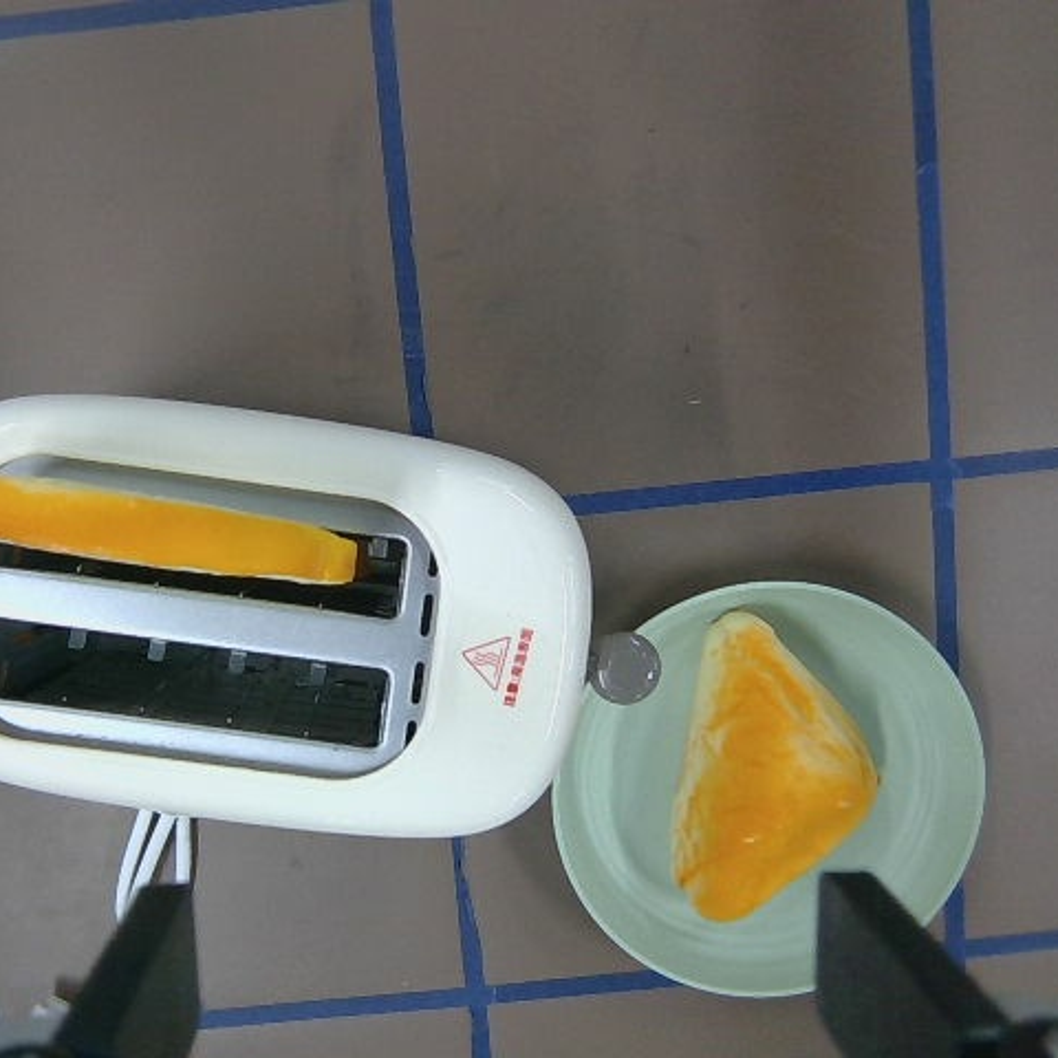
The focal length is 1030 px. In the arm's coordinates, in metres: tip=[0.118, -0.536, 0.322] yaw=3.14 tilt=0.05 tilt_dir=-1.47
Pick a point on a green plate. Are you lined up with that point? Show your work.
Green plate: at (611, 799)
Going straight down, the gripper lands at: (466, 684)
Offset right in the image ≈ 0.073 m
Offset up in the image ≈ -0.093 m
Image right, in the arm's axes = (cos(yaw), sin(yaw)) = (cos(3.14), sin(3.14)) = (-1.000, 0.002)
Image up, in the arm's axes = (-sin(yaw), cos(yaw)) = (-0.002, -1.000)
Move = offset right × image right + offset up × image up = 0.073 × (-1.000, 0.002) + (-0.093) × (-0.002, -1.000) = (-0.073, 0.093) m
Target = tip + move = (0.118, -0.536) + (-0.073, 0.093) = (0.045, -0.443) m
Distance to move = √((-0.073)² + 0.093²) = 0.118 m
Lined up (within 0.02 m)? 0.118 ≥ 0.02, so no
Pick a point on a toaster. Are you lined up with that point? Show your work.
Toaster: at (402, 704)
Going straight down, the gripper lands at: (466, 684)
Offset right in the image ≈ -0.020 m
Offset up in the image ≈ -0.006 m
Image right, in the arm's axes = (cos(yaw), sin(yaw)) = (cos(3.14), sin(3.14)) = (-1.000, 0.002)
Image up, in the arm's axes = (-sin(yaw), cos(yaw)) = (-0.002, -1.000)
Move = offset right × image right + offset up × image up = -0.020 × (-1.000, 0.002) + (-0.006) × (-0.002, -1.000) = (0.020, 0.006) m
Target = tip + move = (0.118, -0.536) + (0.020, 0.006) = (0.138, -0.530) m
Distance to move = √(0.020² + 0.006²) = 0.021 m
Lined up (within 0.02 m)? 0.021 ≥ 0.02, so no
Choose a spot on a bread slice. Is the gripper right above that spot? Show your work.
Bread slice: at (779, 783)
Going straight down, the gripper lands at: (466, 684)
Offset right in the image ≈ 0.137 m
Offset up in the image ≈ -0.072 m
Image right, in the arm's axes = (cos(yaw), sin(yaw)) = (cos(3.14), sin(3.14)) = (-1.000, 0.002)
Image up, in the arm's axes = (-sin(yaw), cos(yaw)) = (-0.002, -1.000)
Move = offset right × image right + offset up × image up = 0.137 × (-1.000, 0.002) + (-0.072) × (-0.002, -1.000) = (-0.137, 0.072) m
Target = tip + move = (0.118, -0.536) + (-0.137, 0.072) = (-0.019, -0.464) m
Distance to move = √((-0.137)² + 0.072²) = 0.155 m
Lined up (within 0.02 m)? 0.155 ≥ 0.02, so no
